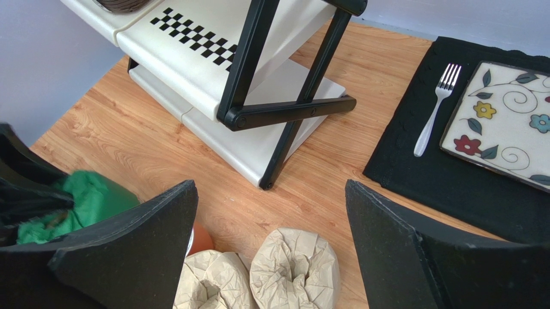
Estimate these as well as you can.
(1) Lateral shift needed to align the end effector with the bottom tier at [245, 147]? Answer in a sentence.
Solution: Centering the tool tip on the bottom tier at [245, 147] calls for a sideways translation of 4.7 cm to the left.
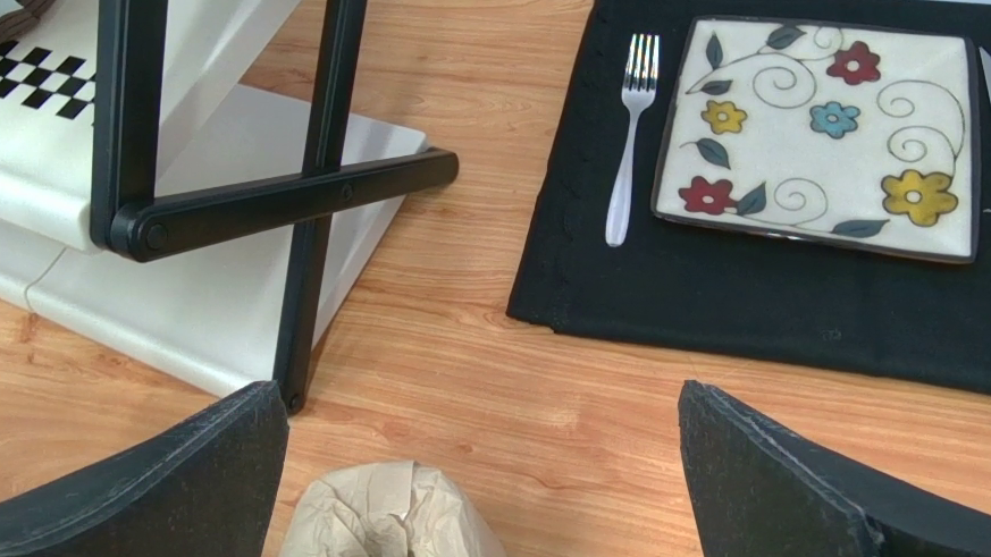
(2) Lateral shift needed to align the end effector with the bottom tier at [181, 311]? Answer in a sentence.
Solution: Centering the tool tip on the bottom tier at [181, 311] calls for a sideways translation of 21.8 cm to the left.
